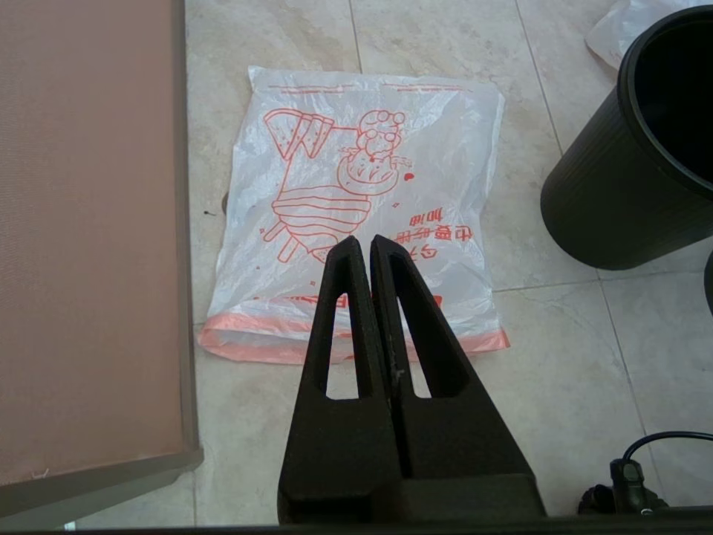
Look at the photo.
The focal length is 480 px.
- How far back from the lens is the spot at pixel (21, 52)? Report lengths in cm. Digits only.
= 34.7
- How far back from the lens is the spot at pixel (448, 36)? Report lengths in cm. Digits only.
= 89.9
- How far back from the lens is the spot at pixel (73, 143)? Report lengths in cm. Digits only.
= 39.3
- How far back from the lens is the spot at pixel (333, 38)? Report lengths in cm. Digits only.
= 87.3
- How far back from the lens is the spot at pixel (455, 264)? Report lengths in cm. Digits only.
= 60.9
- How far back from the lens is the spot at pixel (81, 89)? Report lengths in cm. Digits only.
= 41.7
